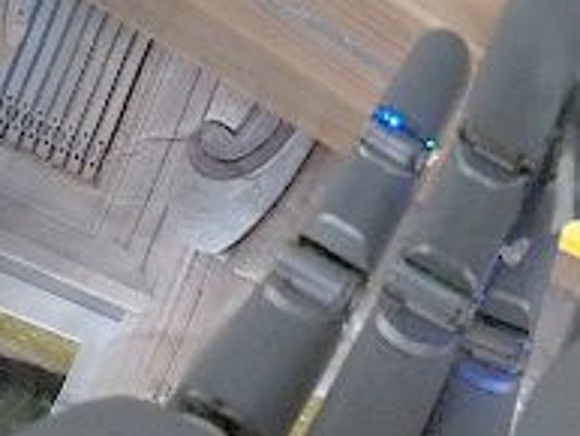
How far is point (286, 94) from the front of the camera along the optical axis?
526 mm

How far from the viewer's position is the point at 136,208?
647 mm

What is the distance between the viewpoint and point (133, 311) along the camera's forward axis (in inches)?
25.23

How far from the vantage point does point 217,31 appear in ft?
1.587

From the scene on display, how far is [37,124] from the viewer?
66.0 cm

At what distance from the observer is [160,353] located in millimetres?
636

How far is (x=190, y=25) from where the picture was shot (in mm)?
512

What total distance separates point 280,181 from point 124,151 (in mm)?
130

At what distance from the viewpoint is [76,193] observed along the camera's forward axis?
0.653m

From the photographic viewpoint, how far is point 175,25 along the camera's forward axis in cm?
53.6

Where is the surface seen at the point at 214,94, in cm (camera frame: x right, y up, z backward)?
(-5.5, 9.4, -64.6)

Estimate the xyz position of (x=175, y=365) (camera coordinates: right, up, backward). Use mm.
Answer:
(-95, -124, -635)

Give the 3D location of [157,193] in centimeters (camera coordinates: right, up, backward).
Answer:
(-10.5, 1.4, -64.6)
